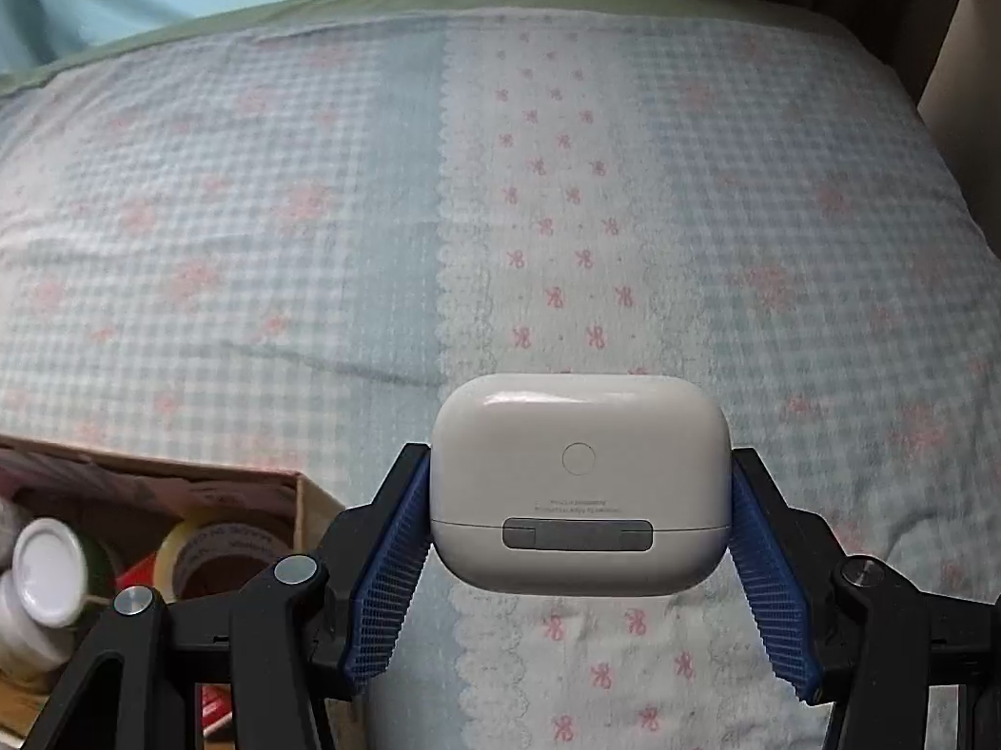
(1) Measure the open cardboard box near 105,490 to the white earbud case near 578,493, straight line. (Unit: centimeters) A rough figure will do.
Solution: 34 cm
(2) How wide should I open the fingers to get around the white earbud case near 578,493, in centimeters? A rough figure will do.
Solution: 6 cm
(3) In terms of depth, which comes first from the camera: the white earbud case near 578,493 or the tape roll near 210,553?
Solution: The white earbud case
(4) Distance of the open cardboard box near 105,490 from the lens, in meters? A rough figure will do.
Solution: 0.25 m
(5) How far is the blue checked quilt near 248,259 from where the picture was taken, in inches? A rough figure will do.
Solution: 15 in
